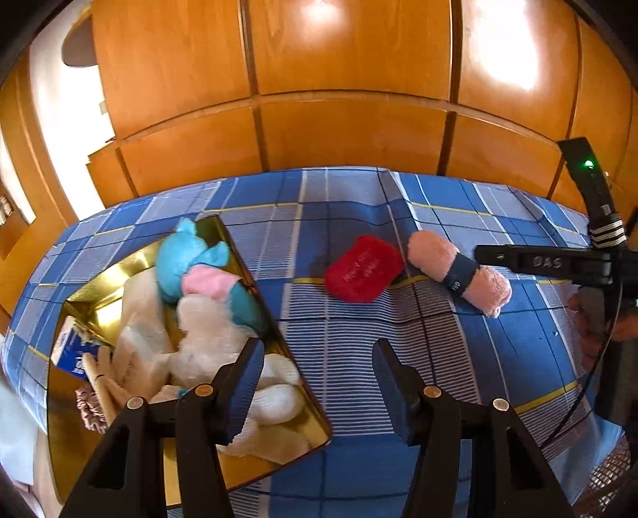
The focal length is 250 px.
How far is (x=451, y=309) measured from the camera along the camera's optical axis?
0.716ft

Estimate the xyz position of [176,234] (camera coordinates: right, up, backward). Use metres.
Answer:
(-0.145, 0.045, -0.220)

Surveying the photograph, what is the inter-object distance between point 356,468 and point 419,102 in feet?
1.777

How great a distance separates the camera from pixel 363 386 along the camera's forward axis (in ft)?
0.591

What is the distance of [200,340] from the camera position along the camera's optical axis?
0.161 m

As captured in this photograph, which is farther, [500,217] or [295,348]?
[500,217]

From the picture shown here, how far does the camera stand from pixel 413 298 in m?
0.237

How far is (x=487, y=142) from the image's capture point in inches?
14.89

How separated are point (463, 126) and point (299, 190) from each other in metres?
0.367

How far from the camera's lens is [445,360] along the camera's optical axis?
187mm

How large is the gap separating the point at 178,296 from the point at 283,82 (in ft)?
1.306

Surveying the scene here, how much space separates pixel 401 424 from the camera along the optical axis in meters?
0.069

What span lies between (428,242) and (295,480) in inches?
9.71

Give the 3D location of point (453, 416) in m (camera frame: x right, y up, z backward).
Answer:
(0.043, -0.043, -0.059)

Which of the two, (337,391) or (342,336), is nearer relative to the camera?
(337,391)

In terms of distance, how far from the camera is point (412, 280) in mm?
251

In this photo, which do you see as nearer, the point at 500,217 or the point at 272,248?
the point at 272,248

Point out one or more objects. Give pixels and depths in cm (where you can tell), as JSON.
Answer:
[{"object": "blue pack", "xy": [70, 351]}, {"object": "gold tray", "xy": [116, 274], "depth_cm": 24.3}, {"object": "pouch", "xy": [363, 268], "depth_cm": 23.4}, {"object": "white plush", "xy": [207, 319], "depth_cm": 16.7}, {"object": "blue plush", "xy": [180, 258], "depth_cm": 21.3}]
